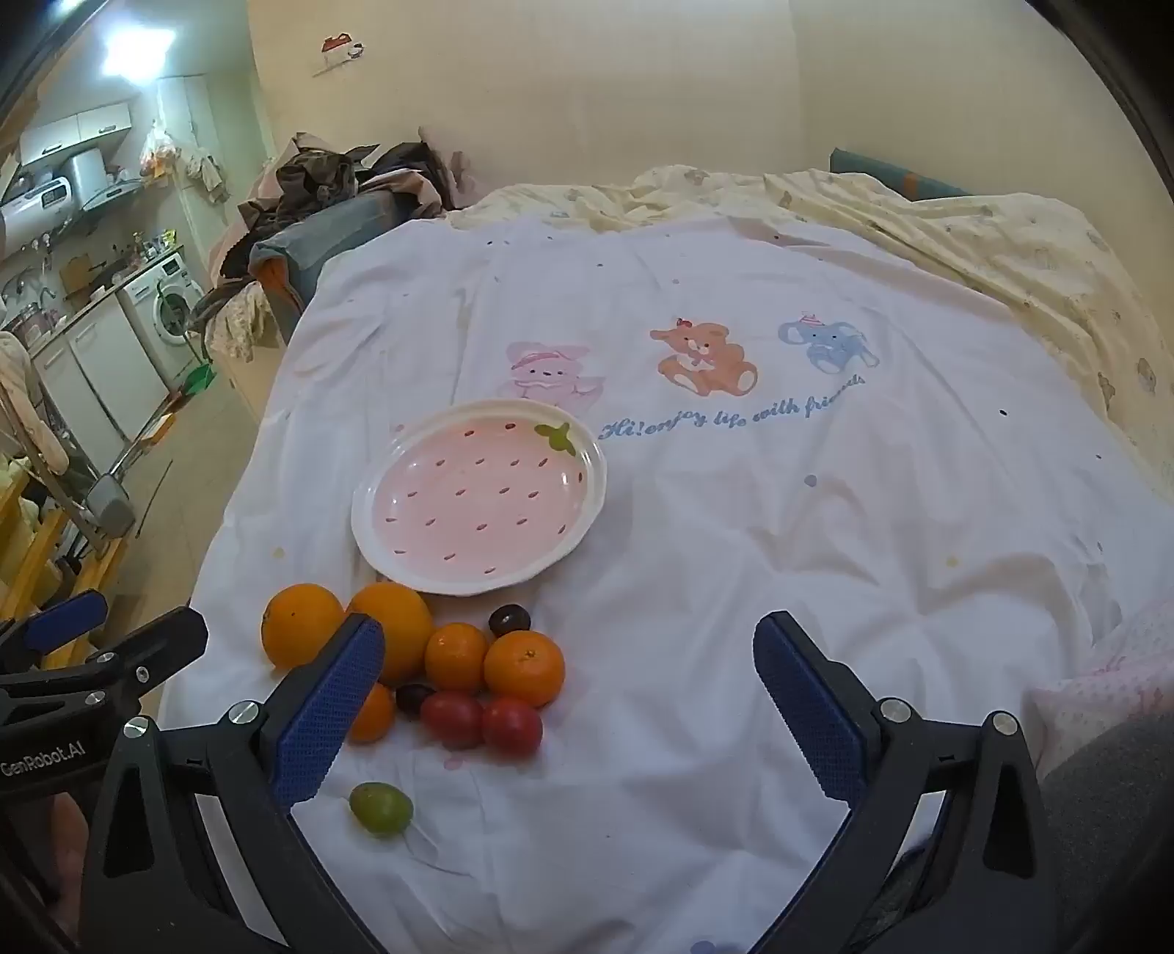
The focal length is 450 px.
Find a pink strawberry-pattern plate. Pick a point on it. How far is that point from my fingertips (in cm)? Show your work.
Where the fingertips would meet: pixel (572, 613), depth ≈ 12.9 cm
Pink strawberry-pattern plate: pixel (588, 507), depth ≈ 31.4 cm
Ahead = object depth − fingertip depth = 31.4 − 12.9 = 18.5 cm
Right of the fingertips ≈ 1.2 cm
Down from the fingertips ≈ -2.4 cm
Distance = √(ahead² + right² + down²) = √(18.5² + 1.2² + (-2.4)²) = 18.7 cm
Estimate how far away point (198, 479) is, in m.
1.263
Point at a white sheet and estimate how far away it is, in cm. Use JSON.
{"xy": [734, 551], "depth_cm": 27.8}
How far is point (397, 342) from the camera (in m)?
0.537
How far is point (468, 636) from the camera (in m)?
0.241
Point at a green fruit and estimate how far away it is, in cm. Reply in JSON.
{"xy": [380, 808], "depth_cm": 16.1}
